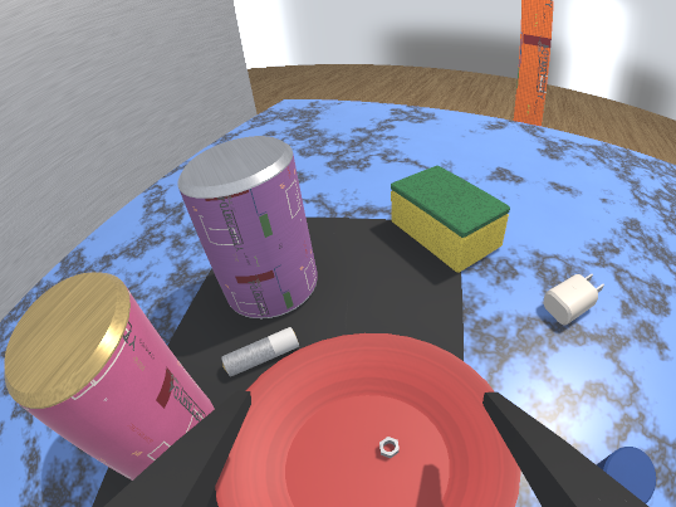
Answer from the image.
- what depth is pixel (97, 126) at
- ~0.44 meters.
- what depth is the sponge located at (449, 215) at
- ~0.26 meters.
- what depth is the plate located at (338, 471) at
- ~0.17 meters.
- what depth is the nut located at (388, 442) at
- ~0.17 meters.
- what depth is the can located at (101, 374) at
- ~0.11 meters.
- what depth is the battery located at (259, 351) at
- ~0.22 meters.
